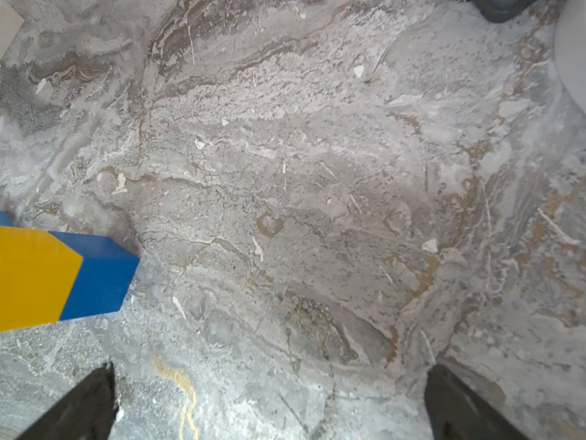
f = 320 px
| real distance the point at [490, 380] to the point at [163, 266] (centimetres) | 16.5 |
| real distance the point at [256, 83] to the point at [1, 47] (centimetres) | 24.5 |
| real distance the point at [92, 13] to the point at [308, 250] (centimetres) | 23.6 |
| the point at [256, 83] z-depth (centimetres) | 18.2 |
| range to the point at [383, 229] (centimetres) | 15.4 |
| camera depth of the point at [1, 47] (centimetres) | 25.0 |
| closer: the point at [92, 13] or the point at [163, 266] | point at [163, 266] |
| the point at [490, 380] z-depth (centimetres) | 13.7 |
